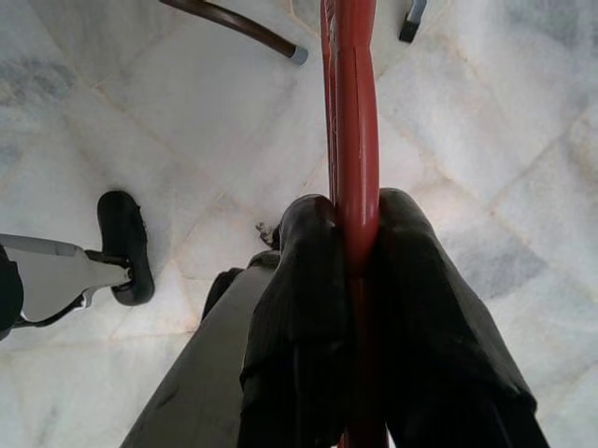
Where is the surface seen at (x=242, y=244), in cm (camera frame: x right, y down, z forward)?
(-9.3, 4.2, 62.5)

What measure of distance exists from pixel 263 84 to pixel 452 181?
338 mm

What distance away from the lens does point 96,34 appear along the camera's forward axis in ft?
1.945

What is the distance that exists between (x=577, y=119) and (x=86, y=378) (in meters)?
0.932

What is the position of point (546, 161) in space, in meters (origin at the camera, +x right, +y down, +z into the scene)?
(0.395, -0.092, 0.602)

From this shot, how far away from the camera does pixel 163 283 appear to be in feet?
2.096

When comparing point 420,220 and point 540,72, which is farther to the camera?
point 540,72

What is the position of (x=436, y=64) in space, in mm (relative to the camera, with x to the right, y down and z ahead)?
(213, -238, 584)

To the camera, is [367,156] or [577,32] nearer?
[367,156]

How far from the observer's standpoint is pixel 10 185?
626 millimetres

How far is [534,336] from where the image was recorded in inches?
25.06

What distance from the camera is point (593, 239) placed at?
61.6 centimetres

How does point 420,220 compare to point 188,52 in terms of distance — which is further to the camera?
point 188,52

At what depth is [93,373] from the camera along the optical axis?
668 millimetres

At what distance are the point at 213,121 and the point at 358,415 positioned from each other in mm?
588

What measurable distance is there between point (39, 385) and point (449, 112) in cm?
84.7

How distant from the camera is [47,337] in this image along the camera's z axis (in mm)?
663

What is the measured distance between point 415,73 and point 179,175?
0.406m

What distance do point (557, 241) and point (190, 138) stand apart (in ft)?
2.036

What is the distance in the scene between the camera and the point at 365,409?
6.7 cm

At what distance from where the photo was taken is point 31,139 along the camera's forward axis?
616mm
